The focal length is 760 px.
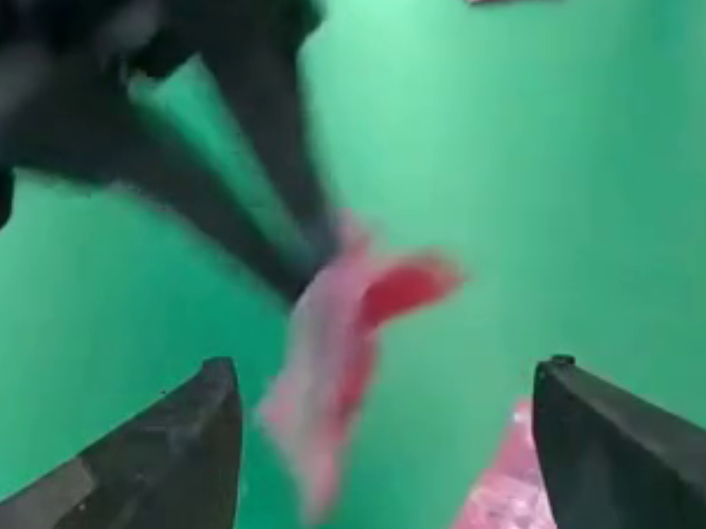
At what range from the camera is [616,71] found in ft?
1.179

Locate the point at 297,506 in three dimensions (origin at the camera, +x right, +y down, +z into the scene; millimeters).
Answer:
(-18, 78, 243)

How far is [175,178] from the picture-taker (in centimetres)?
15.6

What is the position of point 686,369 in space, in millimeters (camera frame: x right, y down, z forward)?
(113, 36, 261)

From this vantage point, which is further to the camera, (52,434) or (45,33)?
(52,434)

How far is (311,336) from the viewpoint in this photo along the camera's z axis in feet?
0.513

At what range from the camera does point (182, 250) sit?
0.314 m

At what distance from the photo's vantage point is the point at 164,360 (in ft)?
0.925

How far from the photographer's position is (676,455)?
7.6 centimetres

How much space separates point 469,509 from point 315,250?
12.1 centimetres

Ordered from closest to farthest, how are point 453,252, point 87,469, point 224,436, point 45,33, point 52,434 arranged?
point 87,469 → point 224,436 → point 45,33 → point 52,434 → point 453,252

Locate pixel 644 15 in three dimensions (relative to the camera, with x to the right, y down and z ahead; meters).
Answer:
(0.146, -0.126, 0.384)

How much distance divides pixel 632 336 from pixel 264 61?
0.180 metres

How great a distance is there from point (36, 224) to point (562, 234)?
0.227 m

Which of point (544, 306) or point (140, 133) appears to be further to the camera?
point (544, 306)

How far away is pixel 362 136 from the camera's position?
1.137ft

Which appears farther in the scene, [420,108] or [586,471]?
[420,108]

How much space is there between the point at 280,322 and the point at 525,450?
100 millimetres

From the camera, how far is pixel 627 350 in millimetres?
268

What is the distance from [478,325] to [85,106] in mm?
174

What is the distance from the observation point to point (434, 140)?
1.120 ft

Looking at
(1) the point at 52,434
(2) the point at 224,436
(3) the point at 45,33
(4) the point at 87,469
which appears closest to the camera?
(4) the point at 87,469

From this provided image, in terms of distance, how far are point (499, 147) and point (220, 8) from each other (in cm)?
21.0
